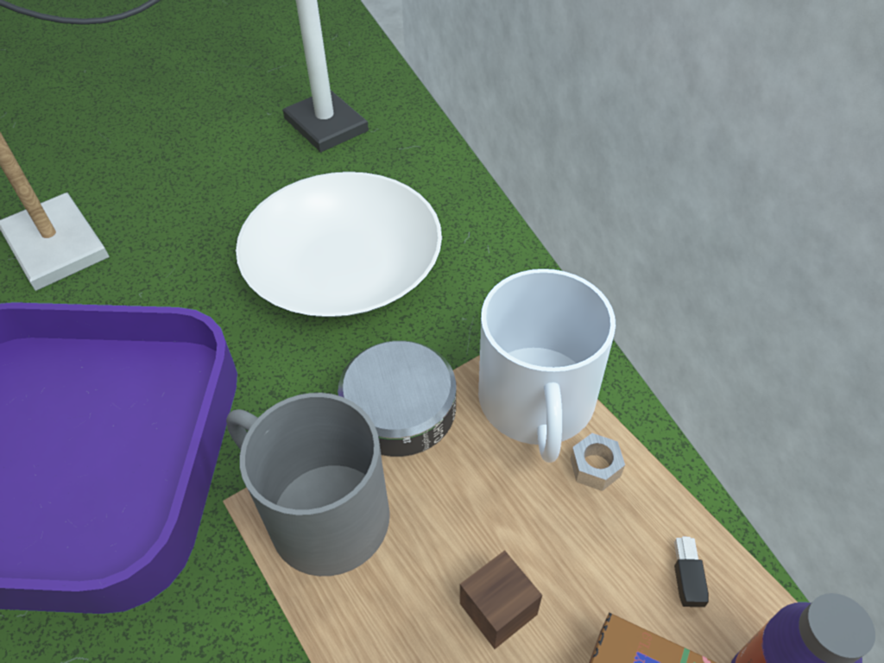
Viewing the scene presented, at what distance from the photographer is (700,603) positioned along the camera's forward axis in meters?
0.466

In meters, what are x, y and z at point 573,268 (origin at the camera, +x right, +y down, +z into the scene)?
(0.251, -0.121, 1.438)

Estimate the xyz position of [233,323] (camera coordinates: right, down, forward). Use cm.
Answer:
(-17.3, -0.7, 62.6)

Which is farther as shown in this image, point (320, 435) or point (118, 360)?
point (118, 360)

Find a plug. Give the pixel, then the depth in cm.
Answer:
(690,574), 47.4 cm

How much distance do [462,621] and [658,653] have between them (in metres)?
0.118

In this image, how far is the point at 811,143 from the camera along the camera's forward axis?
0.801 metres

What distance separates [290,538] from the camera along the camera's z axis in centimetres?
44.7

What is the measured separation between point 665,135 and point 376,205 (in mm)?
523

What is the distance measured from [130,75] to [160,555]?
610 millimetres

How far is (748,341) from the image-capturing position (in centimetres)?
101.0

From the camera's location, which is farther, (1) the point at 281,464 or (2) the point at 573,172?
(2) the point at 573,172

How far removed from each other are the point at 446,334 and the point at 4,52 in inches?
26.70

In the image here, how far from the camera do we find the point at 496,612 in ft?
1.437

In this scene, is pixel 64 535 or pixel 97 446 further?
pixel 97 446

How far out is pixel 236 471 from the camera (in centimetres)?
53.9

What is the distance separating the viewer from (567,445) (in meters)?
0.546

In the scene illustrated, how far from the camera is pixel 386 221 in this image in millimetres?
686

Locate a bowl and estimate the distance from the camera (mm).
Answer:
[338,244], 676 mm
